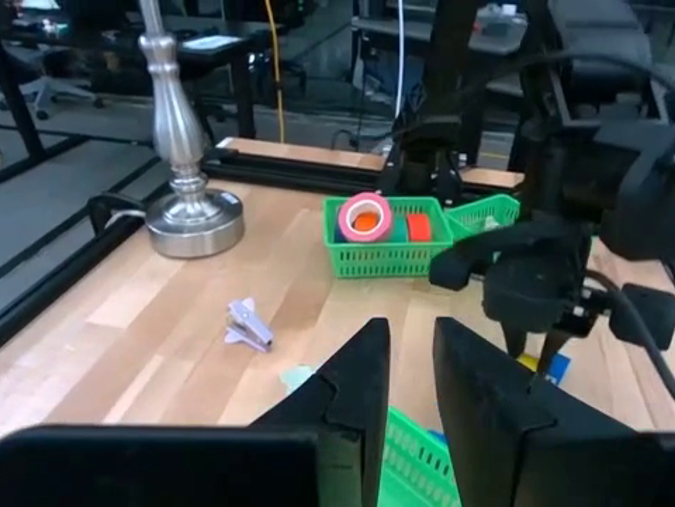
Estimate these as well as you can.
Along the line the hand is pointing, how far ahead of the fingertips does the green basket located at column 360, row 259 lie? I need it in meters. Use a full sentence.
Along the tool axis, the green basket located at column 360, row 259 sits beyond the tool tip by 0.412 m.
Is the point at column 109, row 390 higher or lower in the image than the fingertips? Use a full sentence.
In the image, the point at column 109, row 390 appears lower than the fingertips.
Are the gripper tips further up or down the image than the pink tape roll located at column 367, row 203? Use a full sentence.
In the image, the gripper tips appear further down.
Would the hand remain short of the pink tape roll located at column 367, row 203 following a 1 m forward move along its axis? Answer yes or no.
no
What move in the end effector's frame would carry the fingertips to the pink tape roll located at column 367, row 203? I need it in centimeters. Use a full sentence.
Move 1.1 cm to the left, 6.9 cm down and 43.6 cm forward.
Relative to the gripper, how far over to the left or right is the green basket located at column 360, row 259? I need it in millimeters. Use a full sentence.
The left/right displacement of the green basket located at column 360, row 259 relative to the tool tip is 19 mm to the left.
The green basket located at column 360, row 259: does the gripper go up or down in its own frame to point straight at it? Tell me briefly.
Shift down.
